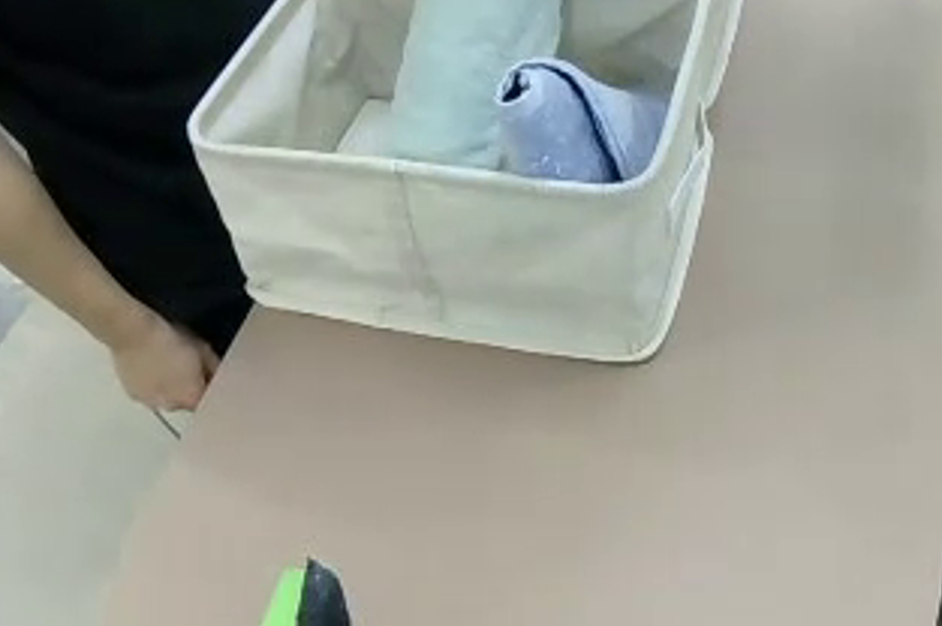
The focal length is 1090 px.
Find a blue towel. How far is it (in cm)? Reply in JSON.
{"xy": [573, 127], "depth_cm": 56.3}
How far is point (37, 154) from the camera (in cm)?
79.2
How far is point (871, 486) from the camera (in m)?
0.572
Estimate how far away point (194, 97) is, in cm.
80.8
